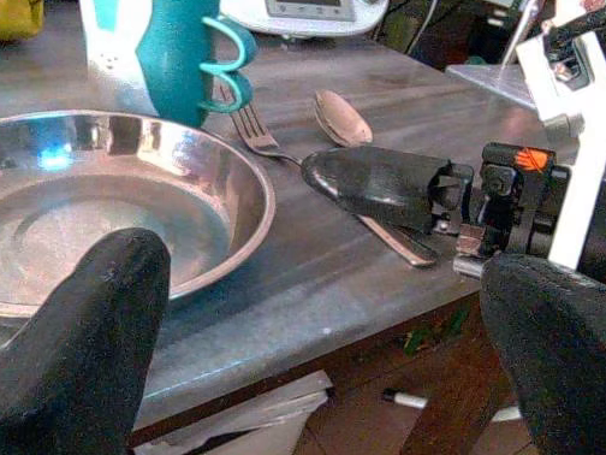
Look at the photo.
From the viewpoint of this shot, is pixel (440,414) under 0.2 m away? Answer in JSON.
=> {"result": false}
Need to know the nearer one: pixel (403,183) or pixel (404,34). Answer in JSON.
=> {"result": "pixel (403,183)"}
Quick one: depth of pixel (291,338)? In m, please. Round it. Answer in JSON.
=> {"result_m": 0.20}
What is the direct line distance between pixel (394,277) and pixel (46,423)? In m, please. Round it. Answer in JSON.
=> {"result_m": 0.20}
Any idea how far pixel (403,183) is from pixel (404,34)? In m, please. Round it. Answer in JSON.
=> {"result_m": 0.76}
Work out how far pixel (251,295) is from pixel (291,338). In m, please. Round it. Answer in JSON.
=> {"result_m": 0.03}
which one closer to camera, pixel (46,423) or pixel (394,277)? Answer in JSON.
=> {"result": "pixel (46,423)"}
